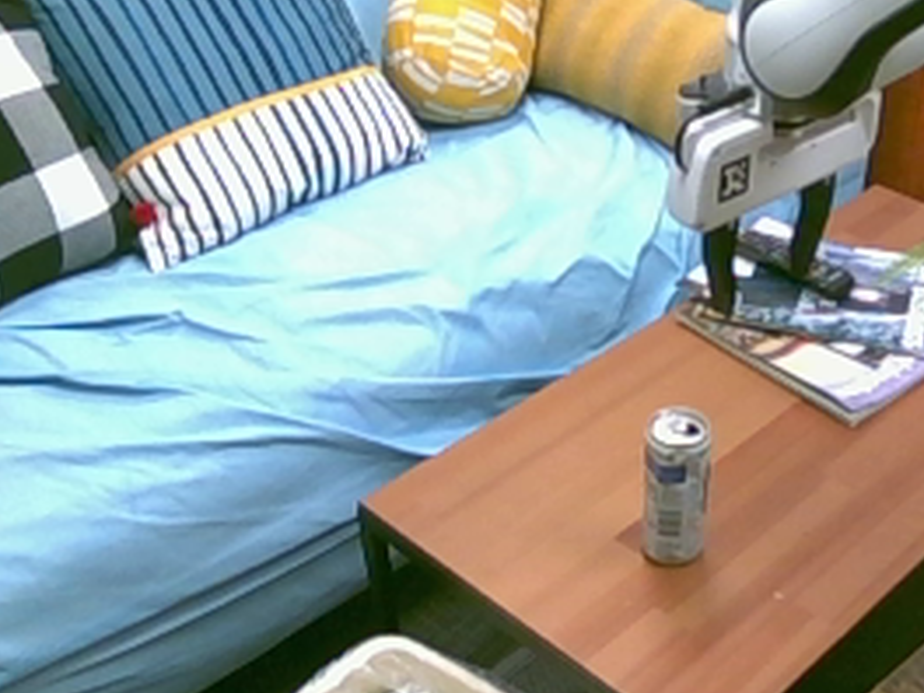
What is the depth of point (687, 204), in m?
0.994
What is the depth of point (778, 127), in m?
1.005
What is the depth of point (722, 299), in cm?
108.7
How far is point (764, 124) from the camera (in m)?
1.000
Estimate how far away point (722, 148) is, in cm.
98.0
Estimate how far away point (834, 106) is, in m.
0.847
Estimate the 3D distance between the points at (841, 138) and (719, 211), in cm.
13.1
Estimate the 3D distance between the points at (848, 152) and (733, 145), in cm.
13.9
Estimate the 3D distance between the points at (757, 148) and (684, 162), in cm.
6.4
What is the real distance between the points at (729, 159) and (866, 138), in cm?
15.2
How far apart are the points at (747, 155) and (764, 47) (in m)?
0.169
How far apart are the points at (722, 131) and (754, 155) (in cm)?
4.3
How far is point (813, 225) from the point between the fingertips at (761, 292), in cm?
6.8
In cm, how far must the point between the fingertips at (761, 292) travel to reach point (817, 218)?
7.4
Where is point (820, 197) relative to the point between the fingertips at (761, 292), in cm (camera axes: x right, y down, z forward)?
4.5, -7.4, -2.5
